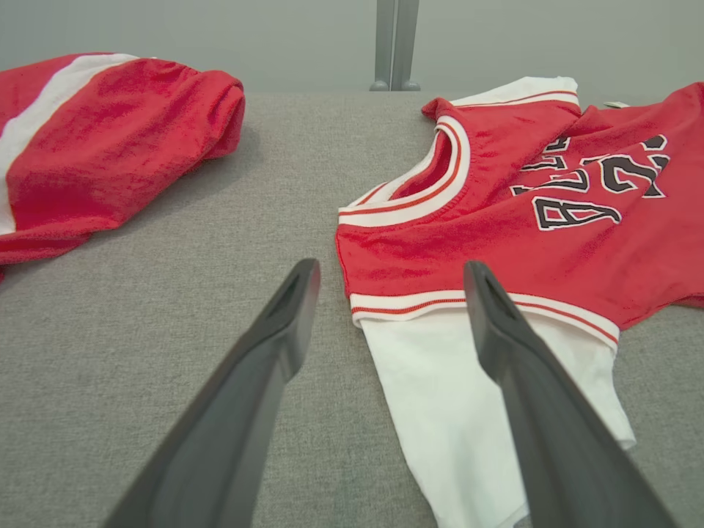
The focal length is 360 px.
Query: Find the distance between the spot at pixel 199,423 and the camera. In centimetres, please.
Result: 6.4 centimetres
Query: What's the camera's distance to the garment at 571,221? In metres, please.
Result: 0.256 metres
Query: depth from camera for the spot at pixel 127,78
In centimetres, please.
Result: 27.2 centimetres
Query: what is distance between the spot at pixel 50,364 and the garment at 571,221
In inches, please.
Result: 13.8 inches
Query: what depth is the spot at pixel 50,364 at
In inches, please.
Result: 8.3 inches
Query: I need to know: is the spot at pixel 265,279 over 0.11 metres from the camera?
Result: Yes
